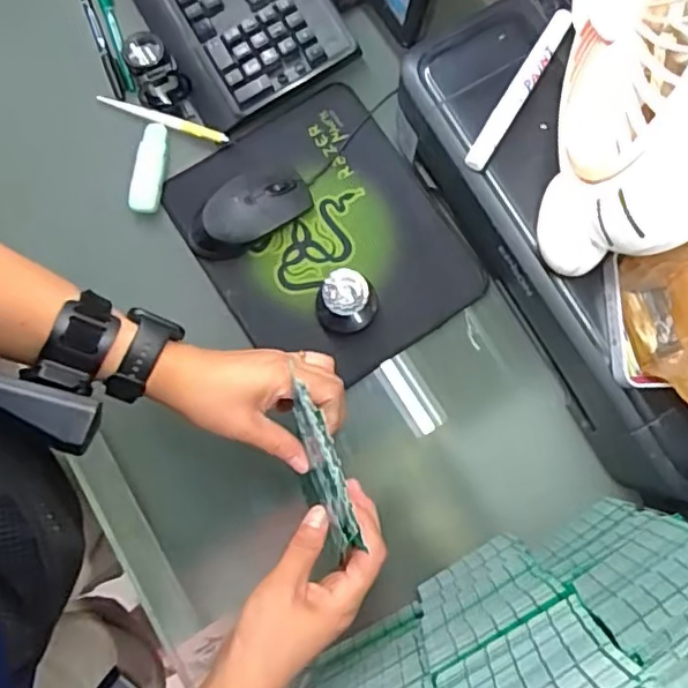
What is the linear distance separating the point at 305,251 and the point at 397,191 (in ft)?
0.353

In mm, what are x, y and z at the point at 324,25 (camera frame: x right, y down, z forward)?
(-17, -305, 588)

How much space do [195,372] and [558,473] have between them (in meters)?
0.369

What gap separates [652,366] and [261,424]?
0.267 metres

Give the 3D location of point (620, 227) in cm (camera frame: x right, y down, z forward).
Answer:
(15.0, -6.4, 33.5)

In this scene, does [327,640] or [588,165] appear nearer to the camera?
[588,165]

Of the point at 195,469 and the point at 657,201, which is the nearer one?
the point at 657,201

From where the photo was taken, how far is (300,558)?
44.1cm

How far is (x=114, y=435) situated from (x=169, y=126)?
0.965 feet

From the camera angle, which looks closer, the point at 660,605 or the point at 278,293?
the point at 660,605

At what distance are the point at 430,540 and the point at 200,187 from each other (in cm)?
42.6

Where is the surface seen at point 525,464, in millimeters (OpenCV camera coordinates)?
(184, 117, 653)

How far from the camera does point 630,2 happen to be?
323mm

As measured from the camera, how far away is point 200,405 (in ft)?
1.472

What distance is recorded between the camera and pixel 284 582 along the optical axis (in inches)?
17.13

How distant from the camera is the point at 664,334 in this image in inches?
17.09

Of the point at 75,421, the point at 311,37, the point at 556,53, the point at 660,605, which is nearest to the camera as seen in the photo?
the point at 660,605

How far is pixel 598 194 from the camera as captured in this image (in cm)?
34.9

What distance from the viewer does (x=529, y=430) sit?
2.132 ft

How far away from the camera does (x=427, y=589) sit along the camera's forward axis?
0.535 m

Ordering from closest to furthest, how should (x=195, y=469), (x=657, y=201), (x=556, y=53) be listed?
(x=657, y=201) → (x=556, y=53) → (x=195, y=469)

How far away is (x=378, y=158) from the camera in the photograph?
608mm

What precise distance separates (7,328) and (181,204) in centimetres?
23.3
